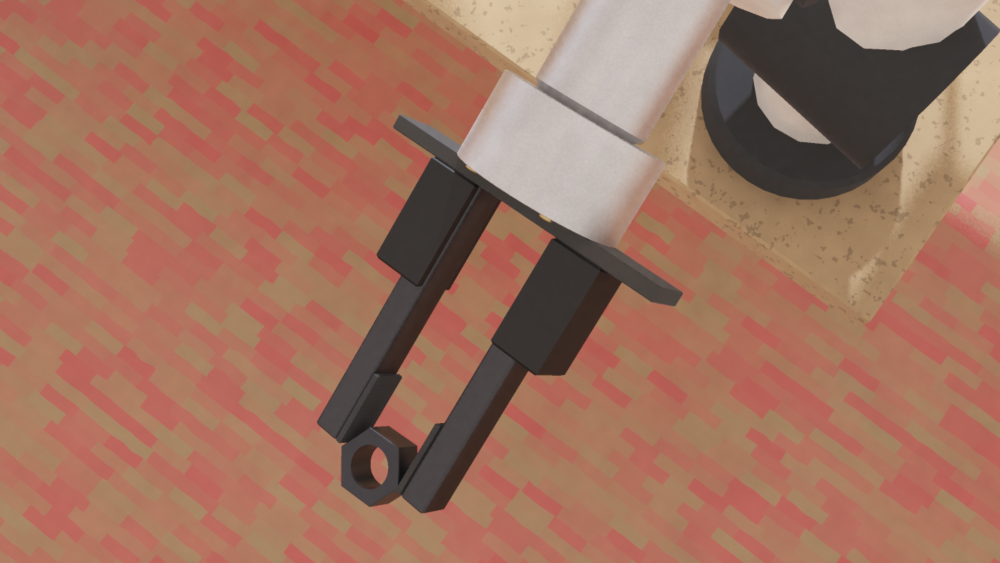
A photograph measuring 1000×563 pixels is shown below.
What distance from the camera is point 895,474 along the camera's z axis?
4.908ft

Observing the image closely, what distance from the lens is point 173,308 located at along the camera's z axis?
1.54 metres

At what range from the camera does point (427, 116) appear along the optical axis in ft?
5.20

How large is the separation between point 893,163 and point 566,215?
458 millimetres

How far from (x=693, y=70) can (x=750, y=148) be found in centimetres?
8.0

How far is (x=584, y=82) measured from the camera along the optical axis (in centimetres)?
38.3

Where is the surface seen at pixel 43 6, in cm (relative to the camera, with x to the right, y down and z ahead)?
(-64.3, -38.7, 161.4)

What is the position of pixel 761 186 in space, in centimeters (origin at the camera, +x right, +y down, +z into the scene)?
(17.2, -6.2, 75.6)

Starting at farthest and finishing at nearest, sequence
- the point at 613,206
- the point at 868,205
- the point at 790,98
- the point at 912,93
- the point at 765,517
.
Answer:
the point at 765,517 → the point at 868,205 → the point at 790,98 → the point at 912,93 → the point at 613,206

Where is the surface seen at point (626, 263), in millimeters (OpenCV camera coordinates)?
(43, -6, 385)

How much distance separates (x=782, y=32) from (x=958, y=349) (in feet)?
3.38

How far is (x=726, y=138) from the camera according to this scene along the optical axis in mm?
737

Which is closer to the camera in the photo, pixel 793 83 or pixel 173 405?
pixel 793 83

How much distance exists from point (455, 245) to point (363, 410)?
7.2 cm

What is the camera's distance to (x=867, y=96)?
2.024 feet

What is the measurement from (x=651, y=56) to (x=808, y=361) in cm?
121.1

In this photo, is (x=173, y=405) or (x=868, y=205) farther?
(x=173, y=405)

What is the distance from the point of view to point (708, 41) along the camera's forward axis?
782mm

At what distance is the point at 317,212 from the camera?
1.56 meters

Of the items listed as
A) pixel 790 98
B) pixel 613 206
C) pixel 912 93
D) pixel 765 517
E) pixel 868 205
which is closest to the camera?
pixel 613 206

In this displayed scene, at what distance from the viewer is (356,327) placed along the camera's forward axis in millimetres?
1532

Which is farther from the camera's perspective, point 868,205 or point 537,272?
point 868,205

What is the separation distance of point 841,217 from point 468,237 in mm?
411
